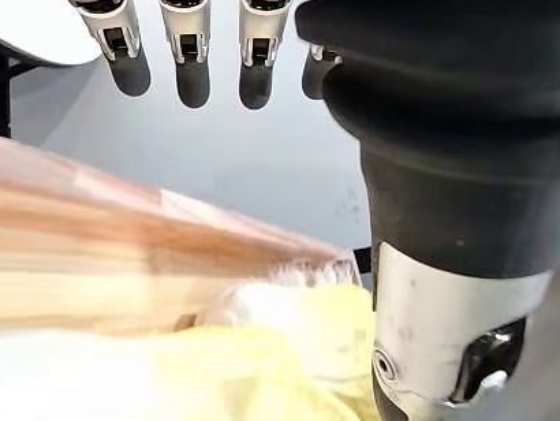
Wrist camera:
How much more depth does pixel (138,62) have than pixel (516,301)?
~2.8 inches.

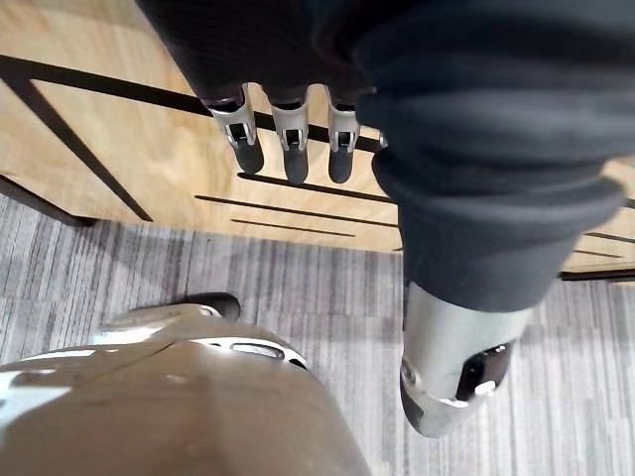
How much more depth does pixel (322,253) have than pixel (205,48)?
~25.5 inches.

